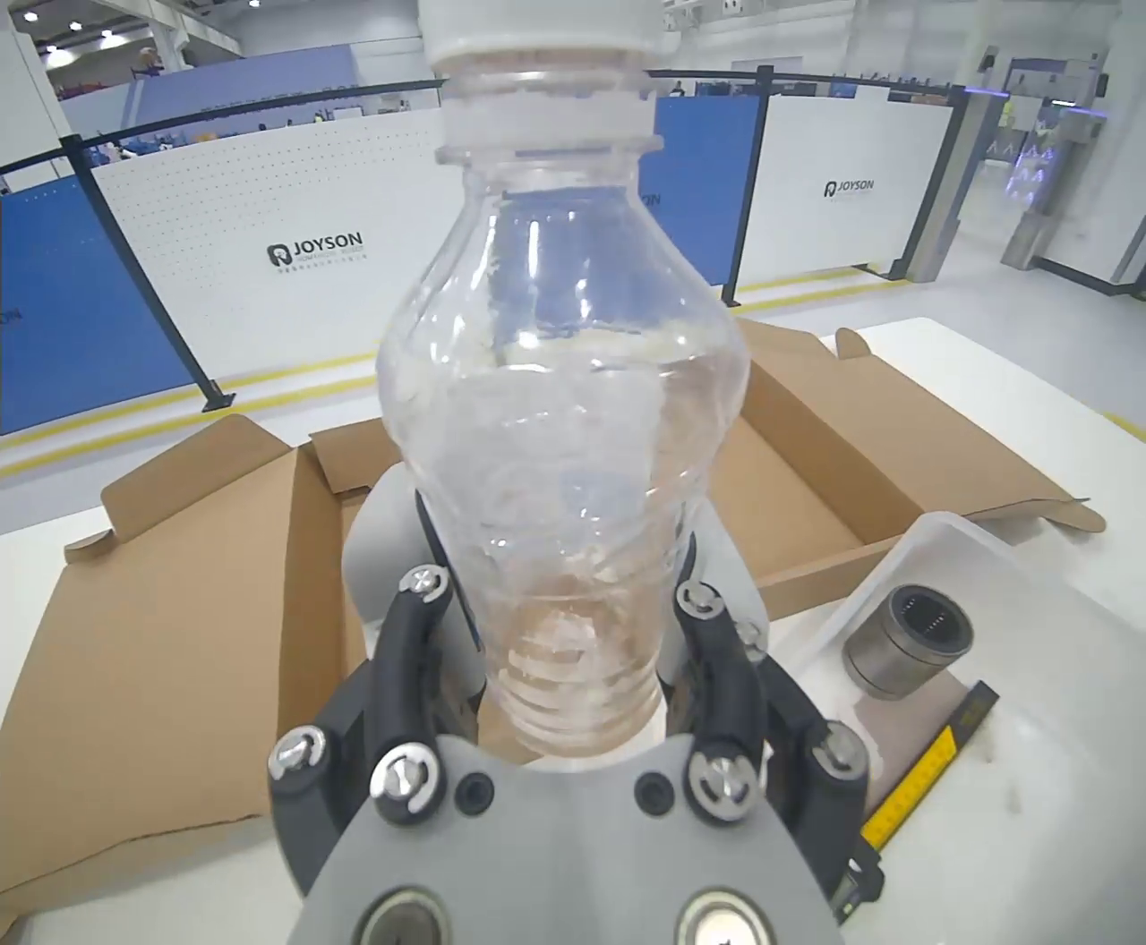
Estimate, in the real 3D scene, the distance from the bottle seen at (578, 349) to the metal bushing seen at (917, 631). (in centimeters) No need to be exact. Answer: 31
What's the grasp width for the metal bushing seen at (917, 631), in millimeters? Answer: 51
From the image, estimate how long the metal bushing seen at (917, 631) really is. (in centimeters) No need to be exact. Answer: 8
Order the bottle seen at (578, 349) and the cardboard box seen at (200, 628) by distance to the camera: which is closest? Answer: bottle
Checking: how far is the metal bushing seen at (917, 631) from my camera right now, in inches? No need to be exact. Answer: 10
